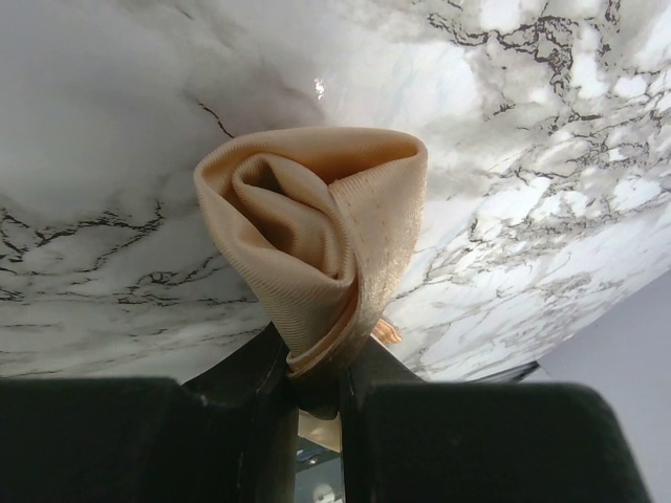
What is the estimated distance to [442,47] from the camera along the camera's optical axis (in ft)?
0.318

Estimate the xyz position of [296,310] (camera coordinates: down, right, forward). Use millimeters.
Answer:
(11, -9, 85)

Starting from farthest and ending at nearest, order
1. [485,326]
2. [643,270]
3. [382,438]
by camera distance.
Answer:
[643,270] > [485,326] > [382,438]

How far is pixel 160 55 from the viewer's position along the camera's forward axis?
0.071 metres

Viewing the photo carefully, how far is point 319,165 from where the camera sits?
0.092 metres

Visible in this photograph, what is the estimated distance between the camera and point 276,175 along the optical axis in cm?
8.9

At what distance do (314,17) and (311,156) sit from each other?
0.027 meters

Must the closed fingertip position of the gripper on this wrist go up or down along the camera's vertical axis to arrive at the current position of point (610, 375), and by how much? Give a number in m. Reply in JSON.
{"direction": "down", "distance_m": 0.172}

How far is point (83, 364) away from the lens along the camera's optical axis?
13.1cm

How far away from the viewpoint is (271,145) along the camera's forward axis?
0.287ft

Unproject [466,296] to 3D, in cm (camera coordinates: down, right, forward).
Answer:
(2.4, 7.9, 25.3)

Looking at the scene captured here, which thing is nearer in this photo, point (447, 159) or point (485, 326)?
point (447, 159)

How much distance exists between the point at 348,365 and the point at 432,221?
8.9 cm

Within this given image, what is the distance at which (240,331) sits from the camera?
0.160 m

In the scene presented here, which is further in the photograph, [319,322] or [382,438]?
[319,322]

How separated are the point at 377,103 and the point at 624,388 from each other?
732 millimetres

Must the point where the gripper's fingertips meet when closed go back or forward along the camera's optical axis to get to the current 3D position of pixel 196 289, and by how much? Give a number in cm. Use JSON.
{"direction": "back", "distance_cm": 2.2}

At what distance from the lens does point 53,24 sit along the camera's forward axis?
0.201 ft

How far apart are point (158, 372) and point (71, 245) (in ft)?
0.261

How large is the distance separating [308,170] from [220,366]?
46 millimetres

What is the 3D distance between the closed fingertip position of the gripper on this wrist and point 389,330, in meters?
0.079

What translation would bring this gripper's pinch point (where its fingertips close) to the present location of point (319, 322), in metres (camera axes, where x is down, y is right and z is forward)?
(-0.005, 0.002, -0.062)

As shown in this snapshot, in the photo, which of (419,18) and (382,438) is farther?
(419,18)

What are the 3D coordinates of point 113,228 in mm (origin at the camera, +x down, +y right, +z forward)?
(-6, -52, 95)

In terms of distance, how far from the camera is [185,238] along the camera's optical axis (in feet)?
0.355

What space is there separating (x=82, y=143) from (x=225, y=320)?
0.280ft

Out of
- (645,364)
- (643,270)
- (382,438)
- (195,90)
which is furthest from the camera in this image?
(645,364)
